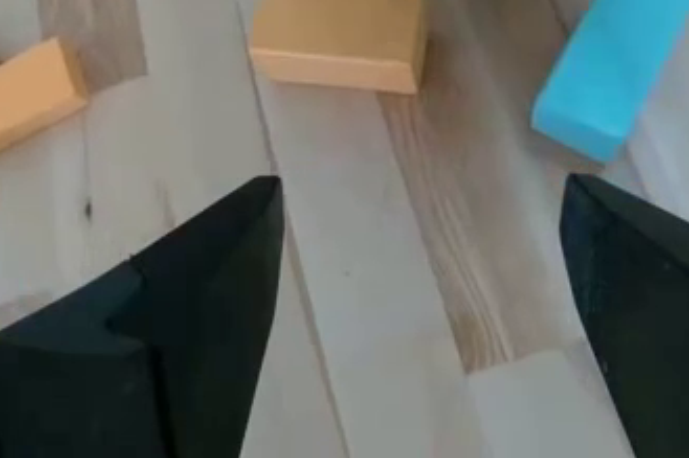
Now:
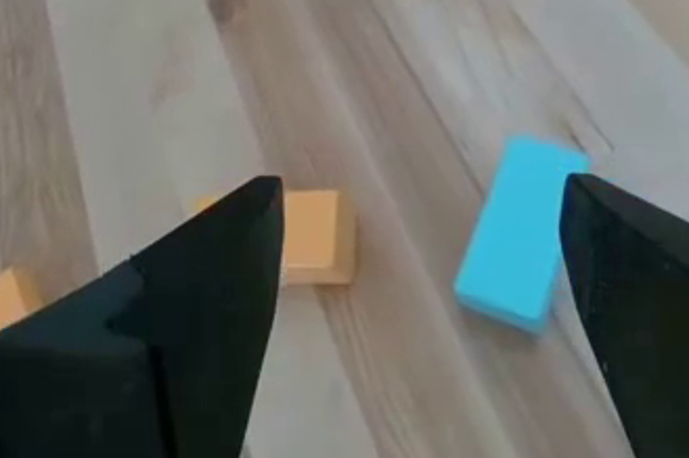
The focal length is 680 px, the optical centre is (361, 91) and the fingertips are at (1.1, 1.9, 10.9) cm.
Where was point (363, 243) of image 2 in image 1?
[432, 60]
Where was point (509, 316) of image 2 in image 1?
[586, 135]
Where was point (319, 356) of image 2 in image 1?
[374, 158]
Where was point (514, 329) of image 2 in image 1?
[582, 156]
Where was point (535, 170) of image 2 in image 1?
[641, 0]
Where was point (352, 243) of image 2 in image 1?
[421, 61]
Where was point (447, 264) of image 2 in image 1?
[518, 89]
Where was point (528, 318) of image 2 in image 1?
[609, 137]
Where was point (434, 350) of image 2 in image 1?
[496, 166]
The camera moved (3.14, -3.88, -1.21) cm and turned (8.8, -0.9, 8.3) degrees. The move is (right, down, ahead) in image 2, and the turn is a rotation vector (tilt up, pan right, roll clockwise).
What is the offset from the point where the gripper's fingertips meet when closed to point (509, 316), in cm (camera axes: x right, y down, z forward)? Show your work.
Same point in image 1: (586, 135)
Lens distortion: small
Corrected for the turn = (586, 135) rotated by (-8.8, 0.9, -8.3) degrees = (614, 207)
Shift in y = 207 - 316 = -109 px
Pixels from centre = 207 - 91 = 116 px
Depth = (focal length * move down - pixels from centre * move ahead) / shift = (680 * (-3.88) - 116 * (-1.21)) / (-109) = (-2638.4 - (-140.36)) / (-109) = -2498.04 / (-109) = 22.9 cm
Right of the camera = (x - centre x) * depth / focal length = (509 - 361) * 22.9 / 680 = 5.0 cm
Down from the camera = (y - centre y) * depth / focal length = (316 - 91) * 22.9 / 680 = 7.6 cm
Offset = (right, down, depth) - fingertips = (5.0, 7.6, 22.9) - (1.1, 1.9, 10.9) = (3.9, 5.7, 12.0) cm
Between the fingers? no
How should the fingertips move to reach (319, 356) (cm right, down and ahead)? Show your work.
Same point in image 1: (374, 158)
Lens distortion: small
Corrected for the turn = (374, 158) rotated by (-8.8, 0.9, -8.3) degrees = (403, 262)
Shift in y = 262 - 356 = -94 px
Pixels from centre = 262 - 91 = 171 px
Depth = (focal length * move down - pixels from centre * move ahead) / shift = (680 * (-3.88) - 171 * (-1.21)) / (-94) = (-2638.4 - (-206.91)) / (-94) = -2431.49 / (-94) = 25.9 cm
Right of the camera = (x - centre x) * depth / focal length = (319 - 361) * 25.9 / 680 = -1.6 cm
Down from the camera = (y - centre y) * depth / focal length = (356 - 91) * 25.9 / 680 = 10.1 cm
Offset = (right, down, depth) - fingertips = (-1.6, 10.1, 25.9) - (1.1, 1.9, 10.9) = (-2.7, 8.2, 15.0) cm
Between the fingers? no
